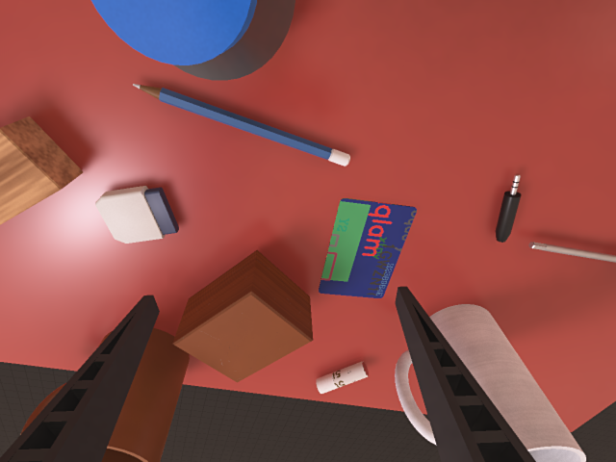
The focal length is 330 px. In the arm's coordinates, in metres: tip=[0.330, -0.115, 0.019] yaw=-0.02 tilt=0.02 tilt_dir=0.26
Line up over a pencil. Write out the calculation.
Pencil: pixel (245, 124)
Spot straight below the gripper: (282, 173)
Offset right in the image ~ -0.018 m
Offset up in the image ~ 0.033 m
Image right, in the arm's axes = (cos(yaw), sin(yaw)) = (cos(-0.02), sin(-0.02)) = (1.000, -0.020)
Image up, in the arm's axes = (-sin(yaw), cos(yaw)) = (0.020, 1.000)
Move = offset right * image right + offset up * image up = -0.018 * (1.000, -0.020) + 0.033 * (0.020, 1.000) = (-0.017, 0.033) m
Goal = tip + move = (0.330, -0.115) + (-0.017, 0.033) = (0.313, -0.082) m
Length of the move = sqrt((-0.017)**2 + 0.033**2) = 0.037 m
Lined up already (within 0.02 m)? 0.037 >= 0.02, so no
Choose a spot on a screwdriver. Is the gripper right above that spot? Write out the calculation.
Screwdriver: pixel (573, 251)
Spot straight below the gripper: (282, 173)
Offset right in the image ~ 0.206 m
Offset up in the image ~ -0.065 m
Image right, in the arm's axes = (cos(yaw), sin(yaw)) = (cos(-0.02), sin(-0.02)) = (1.000, -0.020)
Image up, in the arm's axes = (-sin(yaw), cos(yaw)) = (0.020, 1.000)
Move = offset right * image right + offset up * image up = 0.206 * (1.000, -0.020) + (-0.065) * (0.020, 1.000) = (0.205, -0.069) m
Goal = tip + move = (0.330, -0.115) + (0.205, -0.069) = (0.535, -0.184) m
Length of the move = sqrt(0.205**2 + (-0.069)**2) = 0.216 m
Lined up (within 0.02 m)? 0.216 >= 0.02, so no
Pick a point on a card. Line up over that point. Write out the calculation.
Card: pixel (365, 247)
Spot straight below the gripper: (282, 173)
Offset right in the image ~ 0.056 m
Offset up in the image ~ -0.060 m
Image right, in the arm's axes = (cos(yaw), sin(yaw)) = (cos(-0.02), sin(-0.02)) = (1.000, -0.020)
Image up, in the arm's axes = (-sin(yaw), cos(yaw)) = (0.020, 1.000)
Move = offset right * image right + offset up * image up = 0.056 * (1.000, -0.020) + (-0.060) * (0.020, 1.000) = (0.055, -0.061) m
Goal = tip + move = (0.330, -0.115) + (0.055, -0.061) = (0.385, -0.176) m
Length of the move = sqrt(0.055**2 + (-0.061)**2) = 0.082 m
Lined up already (within 0.02 m)? 0.082 >= 0.02, so no
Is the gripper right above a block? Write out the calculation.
Block: pixel (245, 319)
Spot straight below the gripper: (282, 173)
Offset right in the image ~ -0.027 m
Offset up in the image ~ -0.081 m
Image right, in the arm's axes = (cos(yaw), sin(yaw)) = (cos(-0.02), sin(-0.02)) = (1.000, -0.020)
Image up, in the arm's axes = (-sin(yaw), cos(yaw)) = (0.020, 1.000)
Move = offset right * image right + offset up * image up = -0.027 * (1.000, -0.020) + (-0.081) * (0.020, 1.000) = (-0.029, -0.080) m
Goal = tip + move = (0.330, -0.115) + (-0.029, -0.080) = (0.301, -0.195) m
Length of the move = sqrt((-0.029)**2 + (-0.080)**2) = 0.085 m
Lined up (within 0.02 m)? 0.085 >= 0.02, so no
